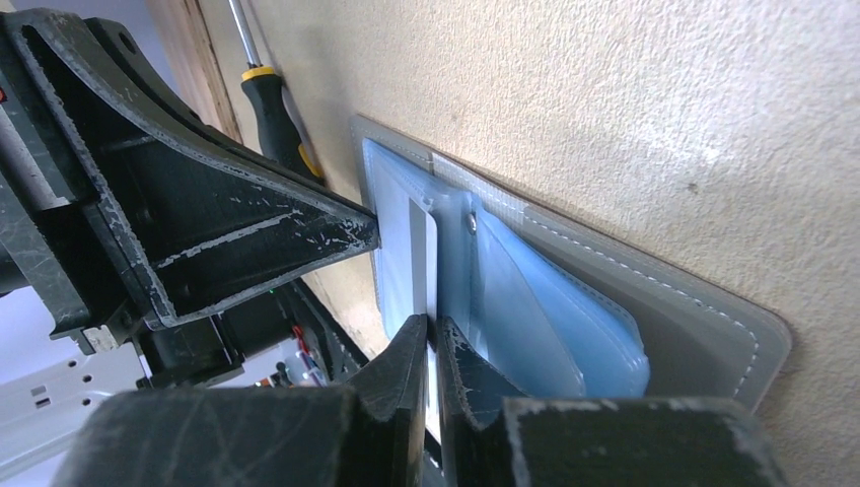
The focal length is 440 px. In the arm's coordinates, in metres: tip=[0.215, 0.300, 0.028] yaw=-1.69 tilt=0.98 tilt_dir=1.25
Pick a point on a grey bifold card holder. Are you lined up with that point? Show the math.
Grey bifold card holder: at (718, 342)
Spot straight below the gripper: (473, 307)
Offset right in the picture ≈ 0.070 m
Offset up in the picture ≈ 0.045 m, ignoring height (the point only appears below the landing spot because of the viewpoint)
Picture right, in the arm's axes = (cos(yaw), sin(yaw)) = (cos(-1.69), sin(-1.69)) = (-0.119, -0.993)
Picture up, in the arm's axes = (-sin(yaw), cos(yaw)) = (0.993, -0.119)
Move = offset right · picture right + offset up · picture up = 0.070 · (-0.119, -0.993) + 0.045 · (0.993, -0.119) = (0.036, -0.075) m
Goal = tip + move = (0.215, 0.300) + (0.036, -0.075) = (0.251, 0.225) m
Length of the move = √(0.036² + (-0.075)²) = 0.083 m
Lined up (within 0.02 m)? 0.083 ≥ 0.02, so no
